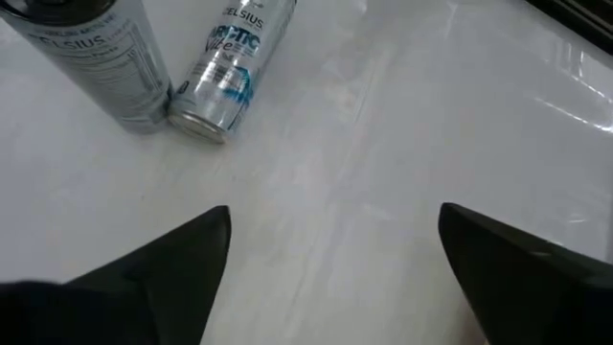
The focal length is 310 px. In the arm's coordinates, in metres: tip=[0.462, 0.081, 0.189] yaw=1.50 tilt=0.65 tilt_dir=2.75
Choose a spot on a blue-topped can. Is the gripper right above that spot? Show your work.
Blue-topped can: pixel (214, 96)
Going straight down, the gripper lands at: (268, 241)
Error right in the picture ~ -0.056 m
Error up in the picture ~ 0.109 m
Picture right, in the arm's axes = (cos(yaw), sin(yaw)) = (cos(1.50), sin(1.50)) = (0.071, 0.997)
Picture up, in the arm's axes = (-sin(yaw), cos(yaw)) = (-0.997, 0.071)
Move = error right * picture right + error up * picture up = -0.056 * (0.071, 0.997) + 0.109 * (-0.997, 0.071) = (-0.113, -0.048) m
Goal = tip + move = (0.462, 0.081) + (-0.113, -0.048) = (0.349, 0.033) m
Distance to move = sqrt((-0.113)**2 + (-0.048)**2) = 0.123 m
Lined up (within 0.02 m)? 0.123 >= 0.02, so no
